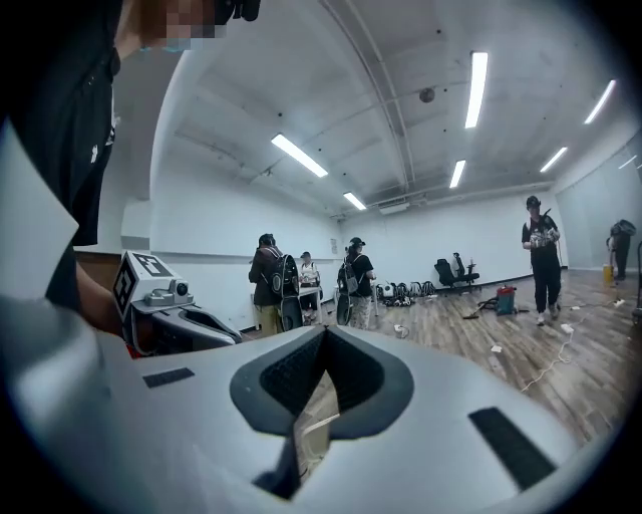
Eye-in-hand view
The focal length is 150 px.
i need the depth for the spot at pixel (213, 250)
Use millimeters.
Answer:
Maybe 2260 millimeters.
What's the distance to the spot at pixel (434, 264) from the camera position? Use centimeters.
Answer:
The camera is 422.3 centimeters from the spot at pixel (434, 264).
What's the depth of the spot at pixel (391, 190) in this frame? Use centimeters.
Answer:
Estimated at 443.9 centimeters.
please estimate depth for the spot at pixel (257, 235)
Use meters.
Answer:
The spot at pixel (257, 235) sits about 3.045 meters away.
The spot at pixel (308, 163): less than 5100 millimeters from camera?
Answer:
Yes.
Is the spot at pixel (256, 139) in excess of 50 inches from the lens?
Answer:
Yes.
